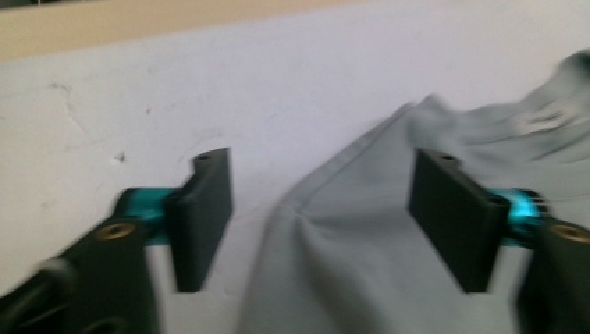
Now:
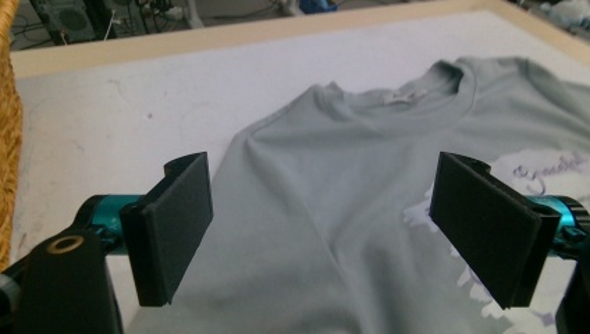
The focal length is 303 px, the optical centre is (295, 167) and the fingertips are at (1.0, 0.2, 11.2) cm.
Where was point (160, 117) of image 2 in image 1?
[140, 162]
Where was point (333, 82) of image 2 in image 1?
[433, 97]
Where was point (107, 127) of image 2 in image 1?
[45, 184]
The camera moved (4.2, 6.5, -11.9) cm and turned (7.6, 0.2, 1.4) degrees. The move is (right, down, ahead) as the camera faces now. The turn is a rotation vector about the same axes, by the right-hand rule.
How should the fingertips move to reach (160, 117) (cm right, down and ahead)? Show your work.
Match in image 1: (140, 162)
Lens distortion: small
Without the rotation = (140, 162) rotated by (-7.6, -0.2, -1.4) degrees = (138, 206)
Shift in y = 206 − 117 = 89 px
Pixels from centre = 206 − 167 = 39 px
Depth = (focal length × move down − pixels from centre × move ahead) ÷ shift = (303 × 6.5 − 39 × (-11.9)) ÷ 89 = (1969.5 − (-464.1)) ÷ 89 = 2433.6 ÷ 89 = 27.3 cm
Right of the camera = (x − centre x) × depth ÷ focal length = (160 − 295) × 27.3 ÷ 303 = -12.2 cm
Down from the camera = (y − centre y) × depth ÷ focal length = (117 − 167) × 27.3 ÷ 303 = -4.5 cm
From the fingertips = (right, down, depth) − fingertips = (-12.2, -4.5, 27.3) − (1.0, 0.2, 11.2) = (-13.2, -4.7, 16.1) cm
Would the fingertips close on that exact spot? no
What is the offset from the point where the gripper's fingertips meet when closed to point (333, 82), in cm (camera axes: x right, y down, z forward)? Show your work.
Match in image 1: (433, 97)
Lens distortion: small
Without the rotation = (433, 97) rotated by (-7.6, -0.2, -1.4) degrees = (427, 135)
Shift in x = 427 − 333 = 94 px
Pixels from centre = 427 − 295 = 132 px
Depth = (focal length × move right − pixels from centre × move ahead) ÷ shift = (303 × 4.2 − 132 × (-11.9)) ÷ 94 = (1272.6 − (-1570.8)) ÷ 94 = 2843.4 ÷ 94 = 30.2 cm
Right of the camera = (x − centre x) × depth ÷ focal length = (333 − 295) × 30.2 ÷ 303 = 3.8 cm
Down from the camera = (y − centre y) × depth ÷ focal length = (82 − 167) × 30.2 ÷ 303 = -8.5 cm
From the fingertips = (right, down, depth) − fingertips = (3.8, -8.5, 30.2) − (1.0, 0.2, 11.2) = (2.8, -8.7, 19.0) cm
Would the fingertips close on that exact spot? no
